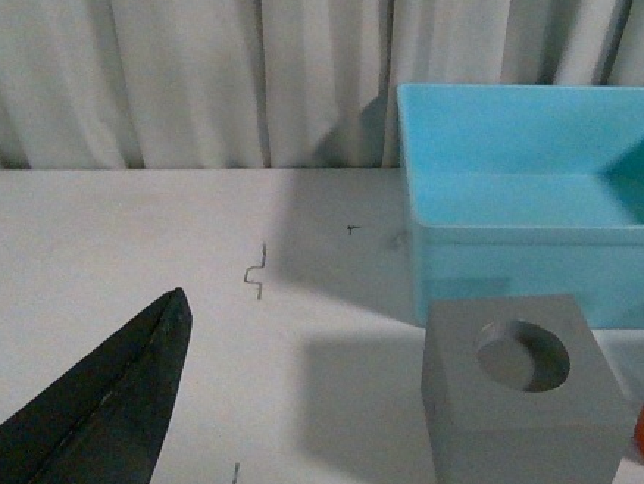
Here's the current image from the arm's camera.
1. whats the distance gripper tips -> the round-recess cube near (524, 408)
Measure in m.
0.219 m
